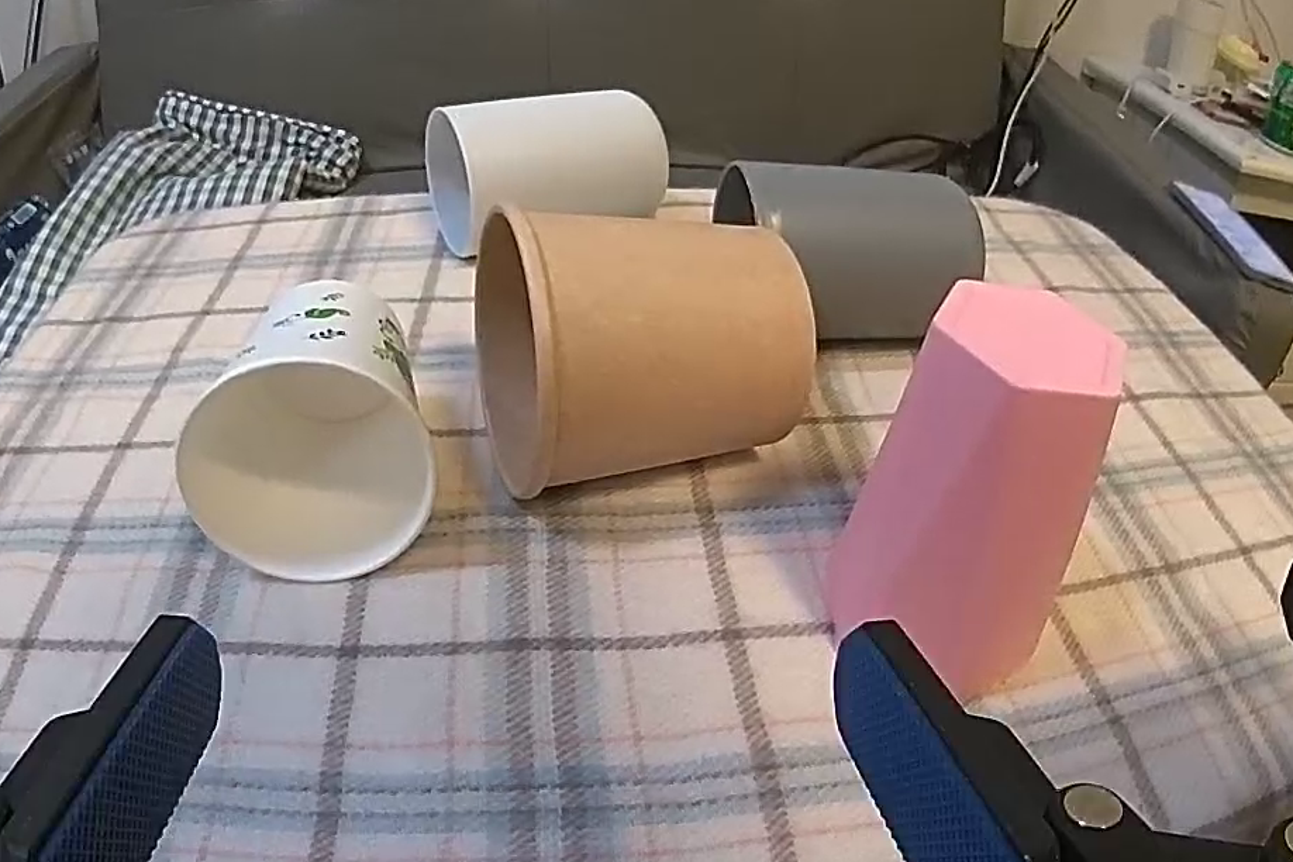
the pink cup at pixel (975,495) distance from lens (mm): 171
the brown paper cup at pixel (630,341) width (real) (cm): 7
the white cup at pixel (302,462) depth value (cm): 24
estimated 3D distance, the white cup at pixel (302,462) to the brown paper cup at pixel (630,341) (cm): 10
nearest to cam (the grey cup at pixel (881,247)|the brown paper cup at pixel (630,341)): brown paper cup
